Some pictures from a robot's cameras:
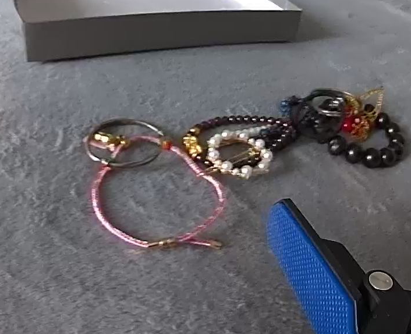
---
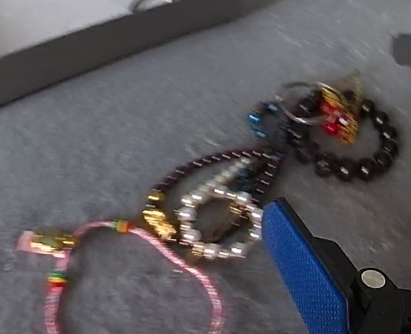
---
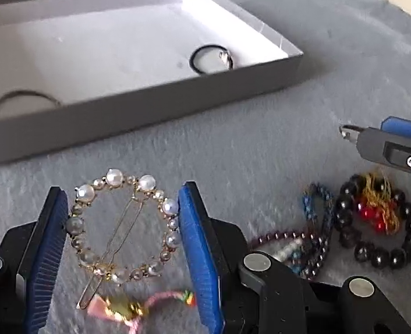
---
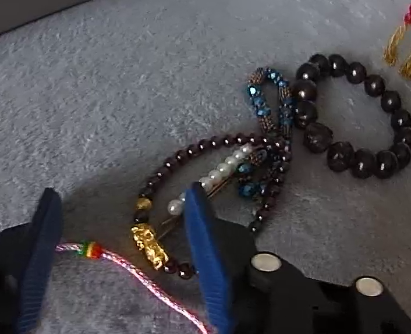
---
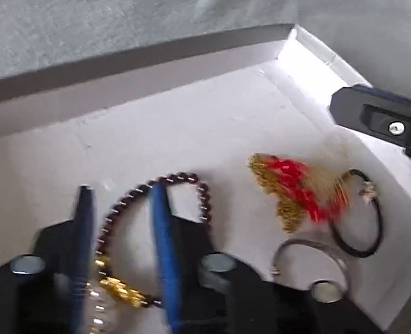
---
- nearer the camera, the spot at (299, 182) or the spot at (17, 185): spot at (17, 185)
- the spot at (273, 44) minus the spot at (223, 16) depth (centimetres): -7.3
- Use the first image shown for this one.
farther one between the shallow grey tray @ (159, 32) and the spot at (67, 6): spot at (67, 6)
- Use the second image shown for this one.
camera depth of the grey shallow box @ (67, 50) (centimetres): 21.1
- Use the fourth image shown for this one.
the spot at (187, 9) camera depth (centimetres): 20.3
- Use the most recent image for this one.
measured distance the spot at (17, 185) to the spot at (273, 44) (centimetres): 20.7
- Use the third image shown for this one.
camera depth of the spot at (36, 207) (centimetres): 17.9
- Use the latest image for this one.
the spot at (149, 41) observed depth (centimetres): 26.9
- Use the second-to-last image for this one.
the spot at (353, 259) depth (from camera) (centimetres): 14.2
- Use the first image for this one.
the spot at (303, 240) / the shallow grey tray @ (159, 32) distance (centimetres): 24.9
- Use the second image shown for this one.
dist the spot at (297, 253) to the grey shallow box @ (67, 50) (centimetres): 19.0
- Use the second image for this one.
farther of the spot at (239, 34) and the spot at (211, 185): spot at (239, 34)
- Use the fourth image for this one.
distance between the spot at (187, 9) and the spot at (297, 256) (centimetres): 15.4
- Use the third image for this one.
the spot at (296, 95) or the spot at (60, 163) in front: spot at (60, 163)
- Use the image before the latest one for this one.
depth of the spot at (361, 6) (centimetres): 27.3
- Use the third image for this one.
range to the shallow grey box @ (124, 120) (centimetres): 22.8
